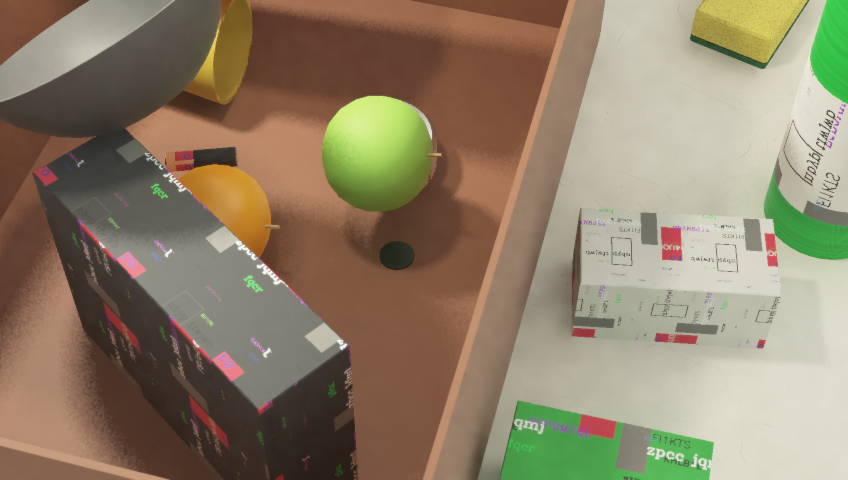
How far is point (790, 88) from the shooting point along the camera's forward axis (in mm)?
1122

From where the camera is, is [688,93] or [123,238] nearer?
[123,238]

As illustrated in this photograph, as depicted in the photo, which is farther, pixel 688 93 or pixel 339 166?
pixel 688 93

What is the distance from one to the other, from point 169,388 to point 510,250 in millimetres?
237

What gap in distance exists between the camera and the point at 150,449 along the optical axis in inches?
35.60

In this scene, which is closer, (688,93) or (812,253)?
(812,253)

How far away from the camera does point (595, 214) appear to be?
0.955 meters

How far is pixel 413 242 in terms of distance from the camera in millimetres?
1015

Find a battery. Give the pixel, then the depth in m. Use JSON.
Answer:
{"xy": [201, 158], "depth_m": 0.978}

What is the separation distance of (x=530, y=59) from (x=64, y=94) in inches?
18.28

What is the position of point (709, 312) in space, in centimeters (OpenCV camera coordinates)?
(19.4, 4.9, 93.2)

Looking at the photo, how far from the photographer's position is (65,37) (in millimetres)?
922

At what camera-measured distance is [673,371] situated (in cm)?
94.9

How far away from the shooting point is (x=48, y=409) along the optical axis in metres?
0.923

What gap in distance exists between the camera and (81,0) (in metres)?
1.081

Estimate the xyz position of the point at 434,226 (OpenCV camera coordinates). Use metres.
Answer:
(0.008, -0.010, 1.024)

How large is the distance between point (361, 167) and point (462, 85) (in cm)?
21.2

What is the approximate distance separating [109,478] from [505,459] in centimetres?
26.0
